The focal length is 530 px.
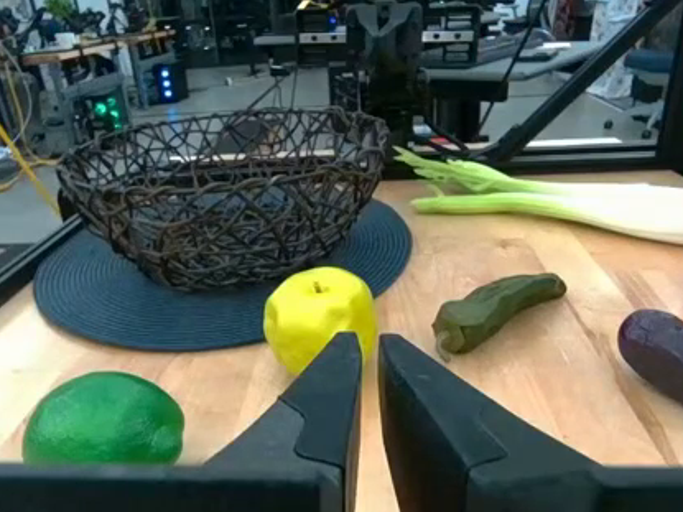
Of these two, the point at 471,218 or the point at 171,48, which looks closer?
the point at 471,218

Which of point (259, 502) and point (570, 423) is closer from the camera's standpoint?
point (259, 502)

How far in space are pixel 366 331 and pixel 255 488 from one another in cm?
29.6

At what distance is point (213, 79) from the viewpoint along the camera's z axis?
578.5cm

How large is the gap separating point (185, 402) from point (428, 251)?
0.28m

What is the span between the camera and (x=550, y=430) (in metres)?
0.30

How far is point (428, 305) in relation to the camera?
42.8 cm

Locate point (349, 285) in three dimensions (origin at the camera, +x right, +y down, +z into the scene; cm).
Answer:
(0.5, 1.9, 33.5)

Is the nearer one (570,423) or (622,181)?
(570,423)

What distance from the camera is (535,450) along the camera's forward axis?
62 mm

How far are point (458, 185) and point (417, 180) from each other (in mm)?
73

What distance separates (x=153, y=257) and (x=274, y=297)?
0.465 ft

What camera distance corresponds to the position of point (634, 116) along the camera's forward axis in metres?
4.47

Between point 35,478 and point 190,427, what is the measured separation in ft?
0.99

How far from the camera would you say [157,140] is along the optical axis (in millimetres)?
581

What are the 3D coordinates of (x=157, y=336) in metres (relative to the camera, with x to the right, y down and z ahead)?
(-0.140, 0.061, 0.397)

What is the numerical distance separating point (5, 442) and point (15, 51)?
16.075 feet

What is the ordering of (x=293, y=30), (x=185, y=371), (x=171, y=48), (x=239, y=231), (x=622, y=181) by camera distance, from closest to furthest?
(x=185, y=371) → (x=239, y=231) → (x=293, y=30) → (x=622, y=181) → (x=171, y=48)

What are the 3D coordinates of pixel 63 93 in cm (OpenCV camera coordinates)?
(-238.4, -139.5, 446.8)

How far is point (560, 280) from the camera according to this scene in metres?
0.42

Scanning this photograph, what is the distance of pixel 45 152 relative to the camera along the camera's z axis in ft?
14.25

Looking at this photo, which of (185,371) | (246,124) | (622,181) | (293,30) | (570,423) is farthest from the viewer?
(622,181)

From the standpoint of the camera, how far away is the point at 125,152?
559 mm
